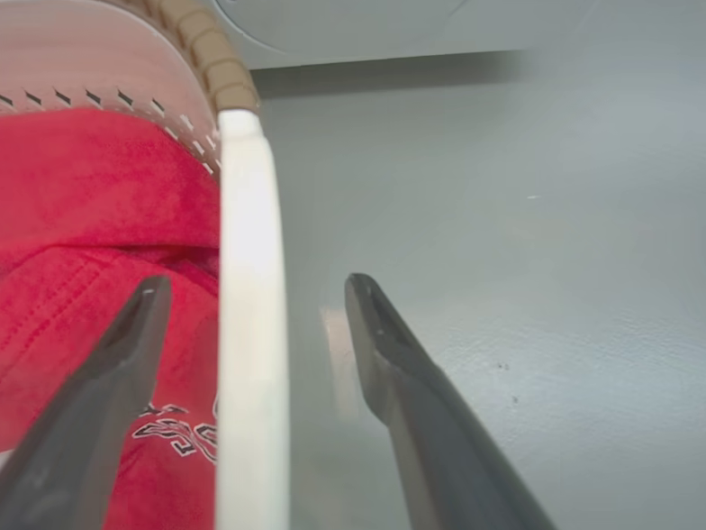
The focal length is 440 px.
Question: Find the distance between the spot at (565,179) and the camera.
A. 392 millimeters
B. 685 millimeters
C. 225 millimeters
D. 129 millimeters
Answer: C

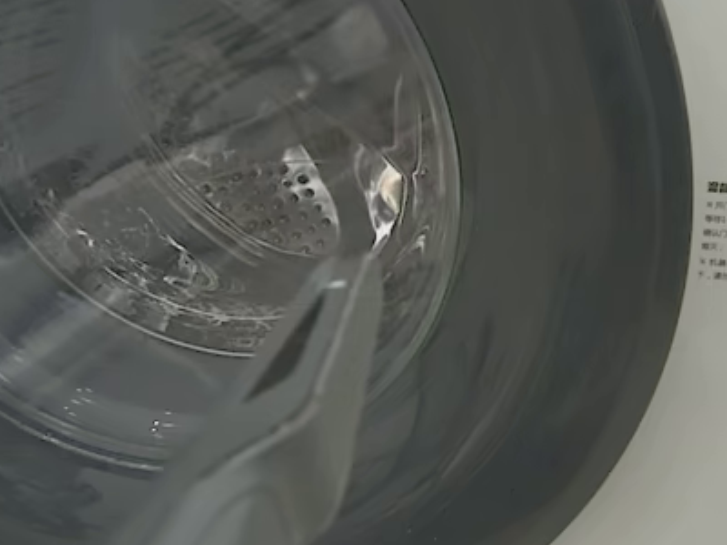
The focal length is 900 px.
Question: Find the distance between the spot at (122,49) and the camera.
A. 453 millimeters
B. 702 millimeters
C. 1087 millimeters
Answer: A

